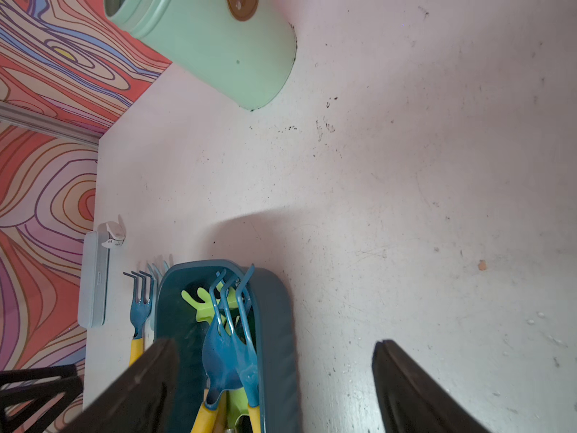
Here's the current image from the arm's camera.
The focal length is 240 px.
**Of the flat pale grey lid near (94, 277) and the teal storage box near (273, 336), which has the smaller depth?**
the teal storage box

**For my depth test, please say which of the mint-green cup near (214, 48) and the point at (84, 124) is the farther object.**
the point at (84, 124)

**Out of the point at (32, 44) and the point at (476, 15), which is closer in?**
the point at (476, 15)

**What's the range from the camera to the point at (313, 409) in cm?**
22.5cm

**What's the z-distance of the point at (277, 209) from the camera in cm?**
27.5cm

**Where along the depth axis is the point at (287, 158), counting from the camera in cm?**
27.4cm

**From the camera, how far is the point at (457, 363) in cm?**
16.9cm

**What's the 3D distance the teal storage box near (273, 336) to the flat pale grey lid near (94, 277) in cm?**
53.4cm

